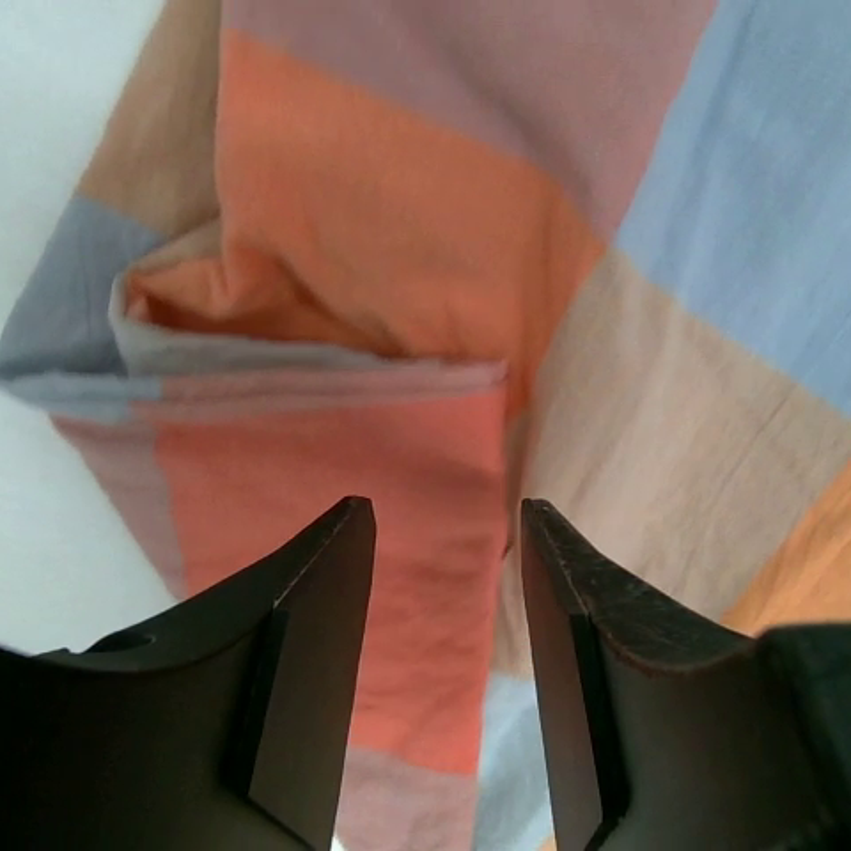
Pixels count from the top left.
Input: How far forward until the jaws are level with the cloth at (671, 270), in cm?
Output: Close to 5.4 cm.
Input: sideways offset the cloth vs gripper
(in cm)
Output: 5.5 cm to the right.
